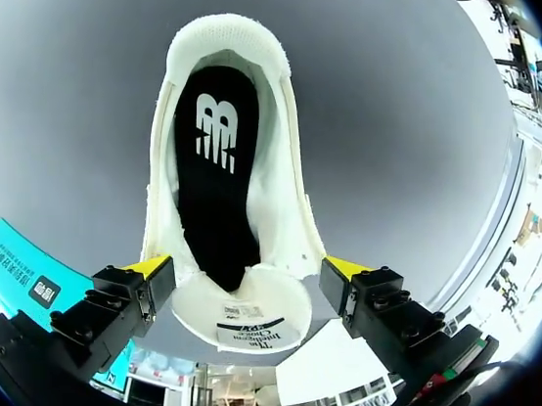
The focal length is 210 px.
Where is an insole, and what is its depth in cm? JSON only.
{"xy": [216, 114], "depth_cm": 13.8}
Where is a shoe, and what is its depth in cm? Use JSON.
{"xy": [229, 209], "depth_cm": 16.6}
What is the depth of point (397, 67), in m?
0.161
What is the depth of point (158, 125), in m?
0.102
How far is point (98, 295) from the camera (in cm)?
5.4
